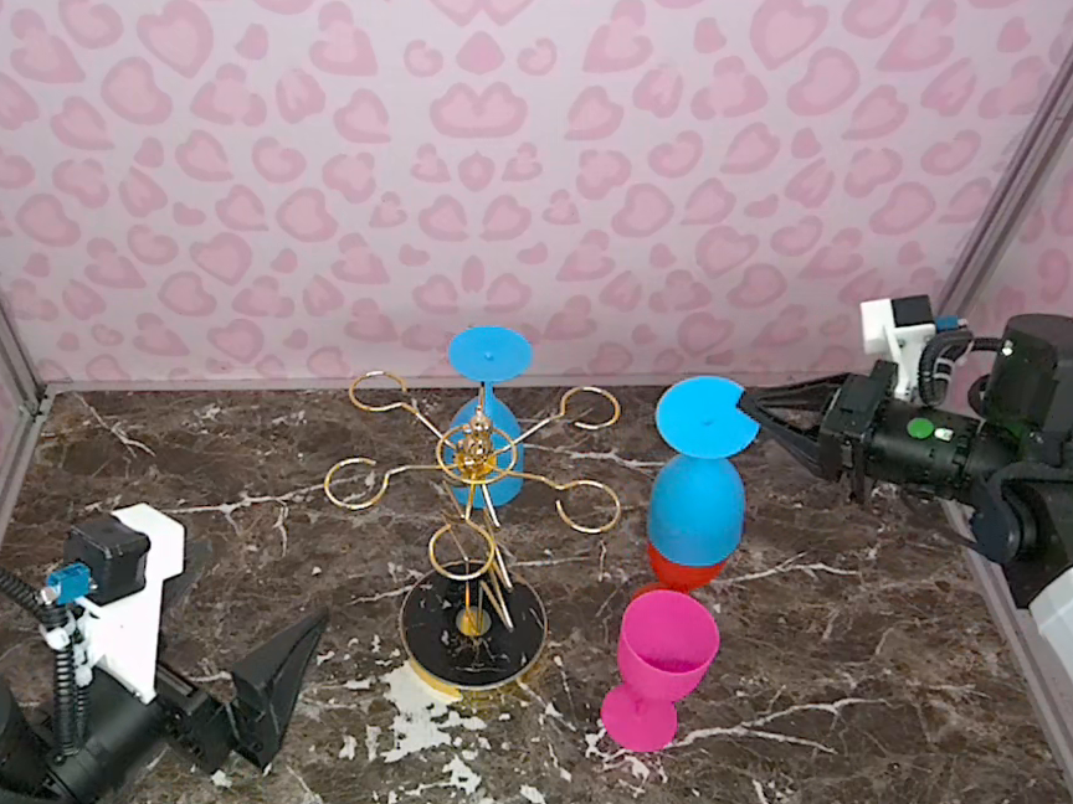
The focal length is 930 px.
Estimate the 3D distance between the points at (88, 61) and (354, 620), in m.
0.636
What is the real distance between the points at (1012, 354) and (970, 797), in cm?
52.5
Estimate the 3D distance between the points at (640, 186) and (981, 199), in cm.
39.4
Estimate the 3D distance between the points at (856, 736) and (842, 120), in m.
0.641
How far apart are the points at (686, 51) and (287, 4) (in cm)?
40.0
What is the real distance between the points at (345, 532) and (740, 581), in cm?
44.9
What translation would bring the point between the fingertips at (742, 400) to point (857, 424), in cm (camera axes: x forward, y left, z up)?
-9.7, -4.2, -2.3
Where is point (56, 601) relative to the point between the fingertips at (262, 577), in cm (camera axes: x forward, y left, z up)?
-13.8, 6.6, 0.7
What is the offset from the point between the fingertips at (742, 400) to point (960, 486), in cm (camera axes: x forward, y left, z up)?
-10.3, -10.6, -6.3
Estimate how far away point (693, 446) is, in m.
0.693
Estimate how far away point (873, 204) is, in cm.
106.8
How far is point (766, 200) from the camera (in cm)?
106.6
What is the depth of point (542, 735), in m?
0.920
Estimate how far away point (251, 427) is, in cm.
118.6
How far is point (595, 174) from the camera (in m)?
1.040
